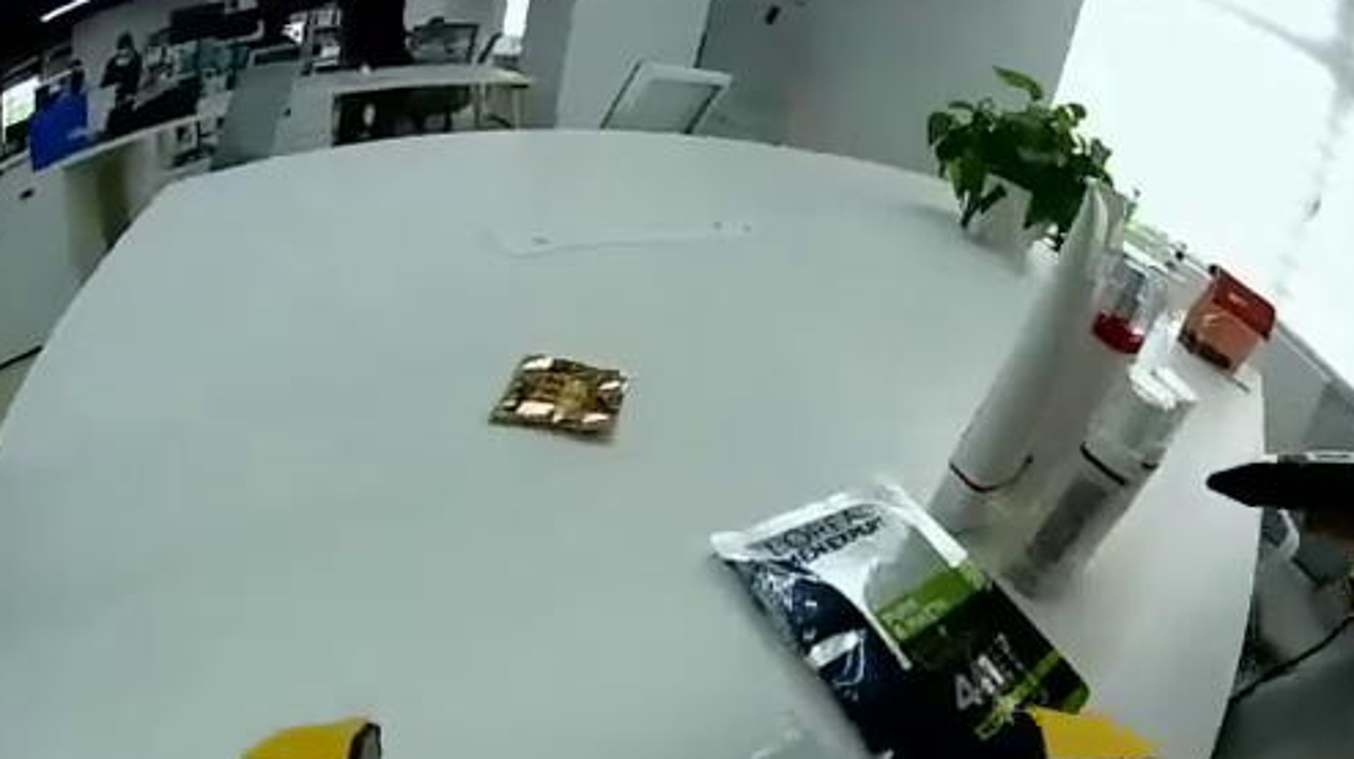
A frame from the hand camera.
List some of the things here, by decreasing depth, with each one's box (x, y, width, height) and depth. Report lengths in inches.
office chair: [600, 60, 132, 74]; 42.8 in
green potted plant: [926, 66, 187, 189]; 29.7 in
gold foil packet: [491, 353, 137, 83]; 12.0 in
white bottle: [929, 181, 198, 353]; 9.9 in
clear plastic bottle: [1006, 367, 189, 228]; 7.7 in

